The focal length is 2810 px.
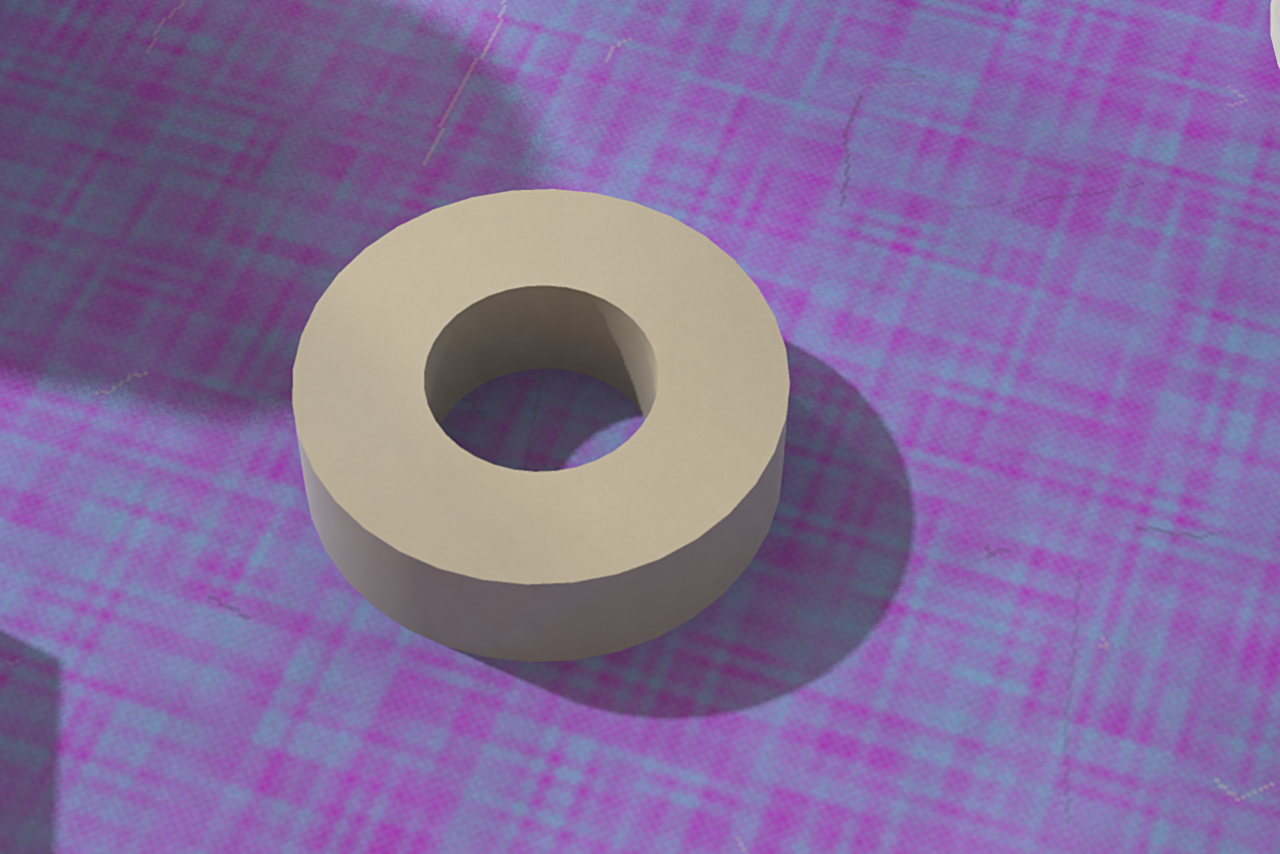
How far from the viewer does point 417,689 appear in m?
0.38

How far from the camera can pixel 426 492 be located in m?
0.37

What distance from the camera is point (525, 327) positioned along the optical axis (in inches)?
15.71

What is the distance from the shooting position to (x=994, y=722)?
1.222 ft

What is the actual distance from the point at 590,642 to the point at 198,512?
60 millimetres

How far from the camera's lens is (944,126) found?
0.44m

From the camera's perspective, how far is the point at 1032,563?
388 millimetres

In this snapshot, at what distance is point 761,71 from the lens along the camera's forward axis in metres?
0.44

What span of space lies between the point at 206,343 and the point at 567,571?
0.08 m

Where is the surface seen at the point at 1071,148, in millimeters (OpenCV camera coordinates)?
(67, -43, 433)

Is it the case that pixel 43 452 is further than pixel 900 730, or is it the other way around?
pixel 43 452

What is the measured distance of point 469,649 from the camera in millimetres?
378

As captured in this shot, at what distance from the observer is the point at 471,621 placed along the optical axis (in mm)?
372

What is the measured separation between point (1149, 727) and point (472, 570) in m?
0.09

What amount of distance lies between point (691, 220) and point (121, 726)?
0.12 m

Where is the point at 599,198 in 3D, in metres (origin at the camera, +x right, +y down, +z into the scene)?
(-0.006, -0.033, 0.401)

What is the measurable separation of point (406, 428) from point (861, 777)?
3.00 inches

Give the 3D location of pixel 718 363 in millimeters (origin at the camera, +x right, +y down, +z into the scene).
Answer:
(11, -9, 384)

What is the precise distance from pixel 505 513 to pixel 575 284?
40 mm
